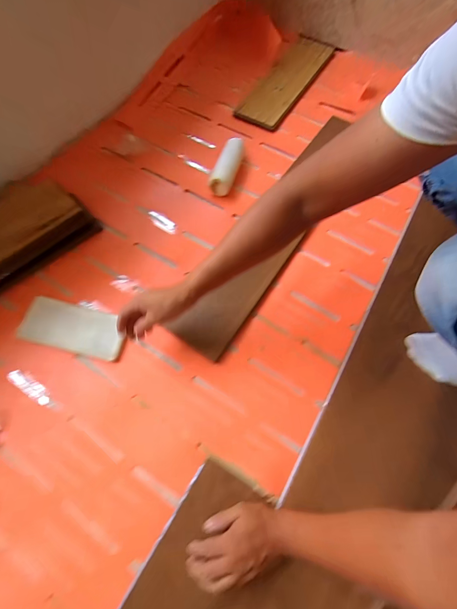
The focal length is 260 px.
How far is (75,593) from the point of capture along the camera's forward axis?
0.421m

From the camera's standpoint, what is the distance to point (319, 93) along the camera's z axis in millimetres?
868

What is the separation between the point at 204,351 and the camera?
0.585 meters

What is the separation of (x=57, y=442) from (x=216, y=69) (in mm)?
1193

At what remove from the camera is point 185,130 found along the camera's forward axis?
0.838 meters

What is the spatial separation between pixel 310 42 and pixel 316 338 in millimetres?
1063

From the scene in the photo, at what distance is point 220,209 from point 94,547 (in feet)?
2.523

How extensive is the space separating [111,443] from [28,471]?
149 millimetres

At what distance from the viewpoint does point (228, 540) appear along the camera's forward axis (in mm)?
413

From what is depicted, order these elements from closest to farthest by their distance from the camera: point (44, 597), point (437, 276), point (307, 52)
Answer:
point (437, 276) < point (44, 597) < point (307, 52)

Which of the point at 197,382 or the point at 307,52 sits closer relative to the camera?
the point at 197,382

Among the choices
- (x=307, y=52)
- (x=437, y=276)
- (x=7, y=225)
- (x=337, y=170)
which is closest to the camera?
(x=437, y=276)

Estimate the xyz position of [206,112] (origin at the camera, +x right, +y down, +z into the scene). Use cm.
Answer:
(-7.1, -62.7, 85.3)

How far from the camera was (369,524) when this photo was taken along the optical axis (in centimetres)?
31.1

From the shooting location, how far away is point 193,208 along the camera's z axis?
736mm

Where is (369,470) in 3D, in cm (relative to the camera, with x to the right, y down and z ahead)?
(27.3, 32.0, 50.4)

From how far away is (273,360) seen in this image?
0.592m

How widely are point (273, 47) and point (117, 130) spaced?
2.026 ft

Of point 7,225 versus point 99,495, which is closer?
point 99,495

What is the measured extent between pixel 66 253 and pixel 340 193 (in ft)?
2.003

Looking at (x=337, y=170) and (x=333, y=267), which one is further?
(x=333, y=267)

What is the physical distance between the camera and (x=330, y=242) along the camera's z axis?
28.55 inches

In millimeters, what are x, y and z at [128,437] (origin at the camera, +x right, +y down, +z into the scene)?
(-194, 258, 506)
